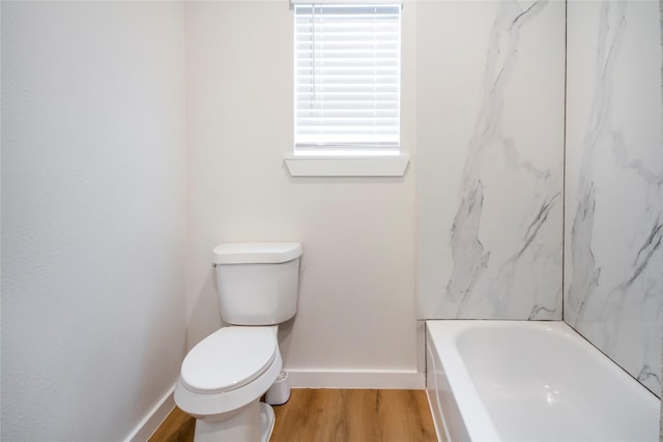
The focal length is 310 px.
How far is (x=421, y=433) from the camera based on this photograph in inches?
51.0

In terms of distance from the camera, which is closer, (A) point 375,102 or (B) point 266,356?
(B) point 266,356

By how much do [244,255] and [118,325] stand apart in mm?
527

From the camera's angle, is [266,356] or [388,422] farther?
[388,422]

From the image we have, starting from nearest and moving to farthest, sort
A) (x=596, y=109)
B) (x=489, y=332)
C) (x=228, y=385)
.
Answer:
1. (x=228, y=385)
2. (x=596, y=109)
3. (x=489, y=332)

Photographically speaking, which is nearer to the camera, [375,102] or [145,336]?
[145,336]

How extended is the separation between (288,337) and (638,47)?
1.84 meters

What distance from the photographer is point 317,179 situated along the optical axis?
5.15 ft

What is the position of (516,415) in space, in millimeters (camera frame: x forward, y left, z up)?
(1255, -757, -798)

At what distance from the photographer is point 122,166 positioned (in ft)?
3.75

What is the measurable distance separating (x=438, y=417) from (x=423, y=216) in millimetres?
881

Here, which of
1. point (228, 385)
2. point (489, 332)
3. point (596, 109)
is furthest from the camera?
point (489, 332)

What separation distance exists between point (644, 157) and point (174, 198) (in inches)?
73.2

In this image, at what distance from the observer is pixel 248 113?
1569 millimetres

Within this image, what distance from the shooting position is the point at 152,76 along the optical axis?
1313mm

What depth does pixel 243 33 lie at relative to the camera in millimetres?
1540

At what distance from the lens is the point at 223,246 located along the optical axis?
151 cm

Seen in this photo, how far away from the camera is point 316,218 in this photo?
1.58 metres

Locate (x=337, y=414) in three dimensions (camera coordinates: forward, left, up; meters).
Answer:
(1.41, -0.03, -0.89)

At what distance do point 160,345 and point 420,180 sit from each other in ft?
4.73

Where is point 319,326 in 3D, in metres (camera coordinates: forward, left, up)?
(1.62, 0.06, -0.56)

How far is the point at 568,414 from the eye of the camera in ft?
4.06

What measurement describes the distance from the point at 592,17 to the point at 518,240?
969mm
